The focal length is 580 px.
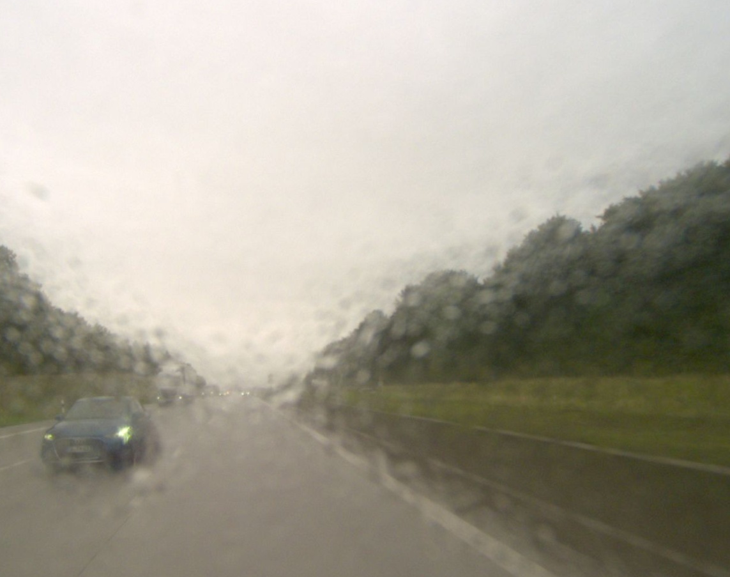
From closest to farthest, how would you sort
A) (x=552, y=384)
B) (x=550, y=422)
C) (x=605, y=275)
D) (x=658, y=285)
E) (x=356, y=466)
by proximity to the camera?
1. (x=550, y=422)
2. (x=356, y=466)
3. (x=552, y=384)
4. (x=658, y=285)
5. (x=605, y=275)

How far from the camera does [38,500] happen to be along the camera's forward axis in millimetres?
7688

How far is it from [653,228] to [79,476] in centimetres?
6852

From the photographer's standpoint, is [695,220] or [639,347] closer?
[695,220]

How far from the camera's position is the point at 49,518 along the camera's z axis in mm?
6599

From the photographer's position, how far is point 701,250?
6022 centimetres

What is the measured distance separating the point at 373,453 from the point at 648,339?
57268mm

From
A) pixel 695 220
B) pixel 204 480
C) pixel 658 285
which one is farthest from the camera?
pixel 658 285

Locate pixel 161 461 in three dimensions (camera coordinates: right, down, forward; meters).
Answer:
(-4.67, 3.88, 12.14)

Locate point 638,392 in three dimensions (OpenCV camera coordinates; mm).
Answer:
(18109, 7588, 44502)

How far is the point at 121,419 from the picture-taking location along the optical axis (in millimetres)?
12021

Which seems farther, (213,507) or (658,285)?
(658,285)

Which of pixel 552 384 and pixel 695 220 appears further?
pixel 695 220

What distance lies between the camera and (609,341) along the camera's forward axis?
67.9 m

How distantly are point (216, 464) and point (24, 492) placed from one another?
418 centimetres

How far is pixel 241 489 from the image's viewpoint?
868cm

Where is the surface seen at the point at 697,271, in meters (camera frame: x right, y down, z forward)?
(29.64, -0.75, 63.42)

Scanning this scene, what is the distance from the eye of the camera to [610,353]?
68.0 m

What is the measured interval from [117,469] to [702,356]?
188 ft

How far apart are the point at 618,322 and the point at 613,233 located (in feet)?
48.4

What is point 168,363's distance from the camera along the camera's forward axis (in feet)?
183

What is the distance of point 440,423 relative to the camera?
9926mm

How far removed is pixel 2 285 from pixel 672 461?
269 feet
